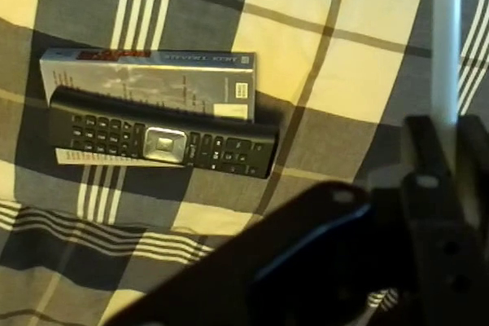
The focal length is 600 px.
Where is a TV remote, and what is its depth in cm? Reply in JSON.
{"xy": [106, 125], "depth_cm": 48.6}
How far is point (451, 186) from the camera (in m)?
0.13
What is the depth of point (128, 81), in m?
0.49
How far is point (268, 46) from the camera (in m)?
0.52
